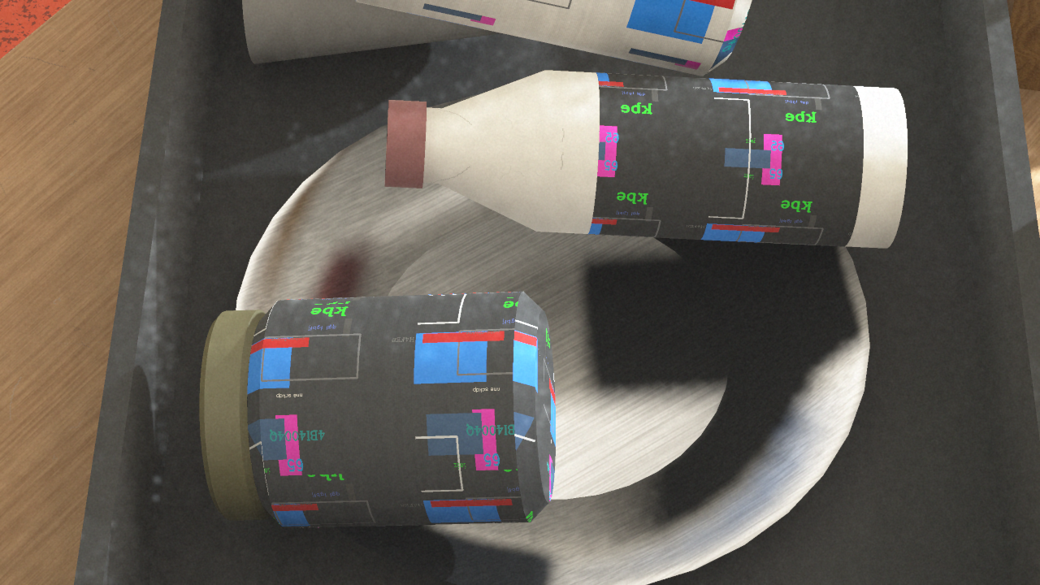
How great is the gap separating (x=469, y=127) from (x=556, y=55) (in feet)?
0.432

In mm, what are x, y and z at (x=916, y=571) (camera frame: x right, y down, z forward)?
(131, 92, 825)

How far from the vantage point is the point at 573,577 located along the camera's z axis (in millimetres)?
804

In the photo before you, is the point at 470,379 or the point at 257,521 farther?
the point at 257,521

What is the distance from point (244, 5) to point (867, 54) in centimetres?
24.2

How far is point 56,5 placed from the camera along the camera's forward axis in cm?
214.8

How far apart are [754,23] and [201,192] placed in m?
0.227

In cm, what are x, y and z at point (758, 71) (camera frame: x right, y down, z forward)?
(9.2, -8.5, 96.4)

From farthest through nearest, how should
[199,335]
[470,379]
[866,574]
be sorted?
1. [199,335]
2. [866,574]
3. [470,379]

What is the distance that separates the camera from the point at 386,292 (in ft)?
2.929

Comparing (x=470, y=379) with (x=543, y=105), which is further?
(x=543, y=105)

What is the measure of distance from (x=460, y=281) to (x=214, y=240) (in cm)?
9.4

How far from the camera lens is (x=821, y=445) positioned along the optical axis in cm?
83.4

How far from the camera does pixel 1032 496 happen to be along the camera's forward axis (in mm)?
781

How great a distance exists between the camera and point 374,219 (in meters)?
0.905

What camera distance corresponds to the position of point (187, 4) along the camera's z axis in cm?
89.0

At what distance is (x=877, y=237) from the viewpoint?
859 mm

